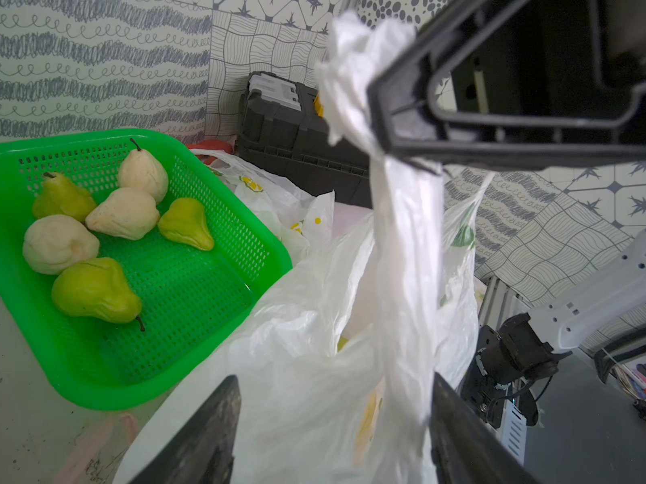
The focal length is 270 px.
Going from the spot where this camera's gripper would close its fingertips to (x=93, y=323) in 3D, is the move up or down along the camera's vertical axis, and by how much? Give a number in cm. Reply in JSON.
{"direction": "down", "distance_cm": 4.6}

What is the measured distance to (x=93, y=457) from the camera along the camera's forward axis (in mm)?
283

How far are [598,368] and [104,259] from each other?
1012 mm

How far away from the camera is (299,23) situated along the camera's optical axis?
660 millimetres

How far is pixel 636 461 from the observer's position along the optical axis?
0.51 metres

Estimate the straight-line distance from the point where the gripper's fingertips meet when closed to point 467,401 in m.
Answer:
0.48

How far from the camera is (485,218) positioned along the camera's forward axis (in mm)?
714

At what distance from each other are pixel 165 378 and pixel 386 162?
0.953 feet

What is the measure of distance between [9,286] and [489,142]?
1.288 ft

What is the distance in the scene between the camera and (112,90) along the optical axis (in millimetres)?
474

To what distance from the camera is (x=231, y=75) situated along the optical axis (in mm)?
615

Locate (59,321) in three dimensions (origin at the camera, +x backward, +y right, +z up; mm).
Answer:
(-309, -286, -81)

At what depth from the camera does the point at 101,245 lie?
411 mm

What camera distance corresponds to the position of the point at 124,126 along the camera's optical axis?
0.53 meters

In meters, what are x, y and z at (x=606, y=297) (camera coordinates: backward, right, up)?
(-0.334, 0.361, -0.065)

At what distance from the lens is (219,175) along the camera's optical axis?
55.8 cm

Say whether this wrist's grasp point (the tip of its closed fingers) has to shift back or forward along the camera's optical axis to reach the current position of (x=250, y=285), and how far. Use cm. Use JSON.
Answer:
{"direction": "forward", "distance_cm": 35.8}

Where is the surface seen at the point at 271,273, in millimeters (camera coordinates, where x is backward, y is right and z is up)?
(-418, -77, -44)

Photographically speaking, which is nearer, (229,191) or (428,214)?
(428,214)

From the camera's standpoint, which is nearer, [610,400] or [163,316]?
[163,316]

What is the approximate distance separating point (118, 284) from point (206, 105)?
17.14 inches

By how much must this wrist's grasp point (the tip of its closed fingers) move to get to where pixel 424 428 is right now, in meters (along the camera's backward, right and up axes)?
(0.008, 0.029, -0.008)

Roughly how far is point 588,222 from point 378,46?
0.78 m

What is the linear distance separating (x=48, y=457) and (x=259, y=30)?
0.72 metres

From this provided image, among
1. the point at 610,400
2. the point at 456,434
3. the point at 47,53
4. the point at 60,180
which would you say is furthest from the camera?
the point at 610,400

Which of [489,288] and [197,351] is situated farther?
[489,288]

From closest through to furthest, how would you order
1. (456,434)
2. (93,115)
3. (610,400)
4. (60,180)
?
(456,434) → (60,180) → (93,115) → (610,400)
